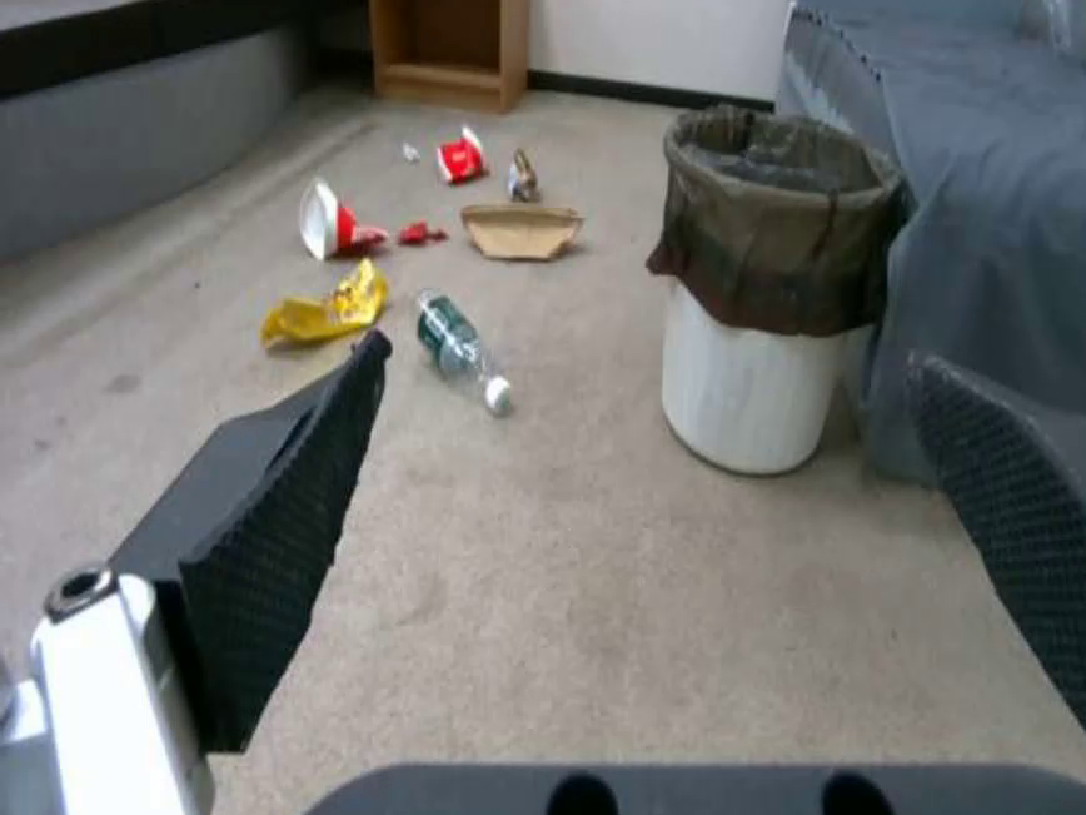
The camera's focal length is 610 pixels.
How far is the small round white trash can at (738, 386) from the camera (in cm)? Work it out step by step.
Real size ~ 18.8 cm
Edge pixels: (663, 362), (826, 415)
Size in the image = sqrt((826 - 663)**2 + (415 - 362)**2) = 171 px
Depth = focal length * real size / size in the image = 610 * 18.8 / 171 = 67.1 cm
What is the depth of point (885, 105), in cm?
72.8
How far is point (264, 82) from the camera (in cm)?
143.1
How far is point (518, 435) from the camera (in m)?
0.713
